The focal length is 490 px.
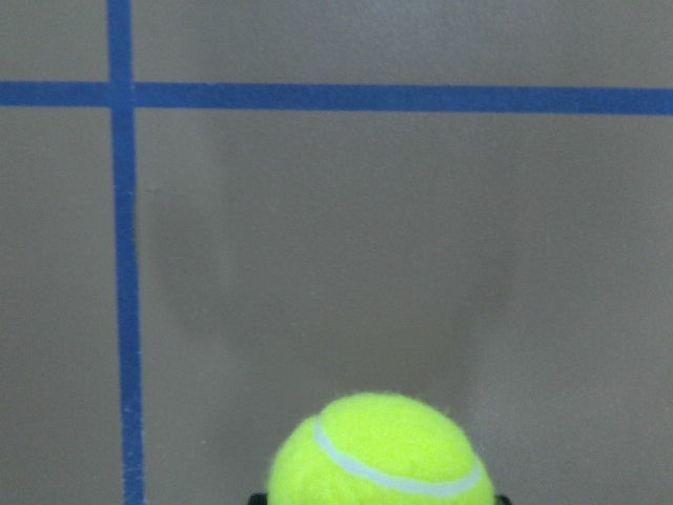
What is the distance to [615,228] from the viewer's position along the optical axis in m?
0.23

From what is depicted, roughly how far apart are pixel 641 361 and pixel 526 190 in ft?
0.32

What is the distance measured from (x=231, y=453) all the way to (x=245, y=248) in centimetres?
10.4

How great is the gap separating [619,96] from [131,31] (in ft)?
0.74

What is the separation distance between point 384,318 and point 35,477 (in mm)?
198

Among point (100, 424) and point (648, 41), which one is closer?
point (648, 41)

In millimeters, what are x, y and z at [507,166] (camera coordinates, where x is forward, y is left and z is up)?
(225, -79, 39)

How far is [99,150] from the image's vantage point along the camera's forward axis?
9.04 inches

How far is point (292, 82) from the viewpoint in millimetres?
225

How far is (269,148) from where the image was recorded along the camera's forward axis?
0.751 feet

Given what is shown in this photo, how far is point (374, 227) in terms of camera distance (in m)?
0.23

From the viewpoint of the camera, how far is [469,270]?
0.759 feet

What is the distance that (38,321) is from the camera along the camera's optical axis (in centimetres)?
24.1

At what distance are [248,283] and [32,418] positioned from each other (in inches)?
5.22

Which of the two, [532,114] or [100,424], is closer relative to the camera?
[532,114]

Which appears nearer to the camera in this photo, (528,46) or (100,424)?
(528,46)

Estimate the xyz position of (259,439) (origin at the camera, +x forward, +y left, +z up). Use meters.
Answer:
(0.243, 0.039, -0.094)

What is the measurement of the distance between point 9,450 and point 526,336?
0.27 metres

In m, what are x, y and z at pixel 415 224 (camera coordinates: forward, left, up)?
(0.231, -0.038, 0.012)

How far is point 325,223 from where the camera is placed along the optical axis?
0.23 m

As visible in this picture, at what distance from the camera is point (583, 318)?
9.06 inches
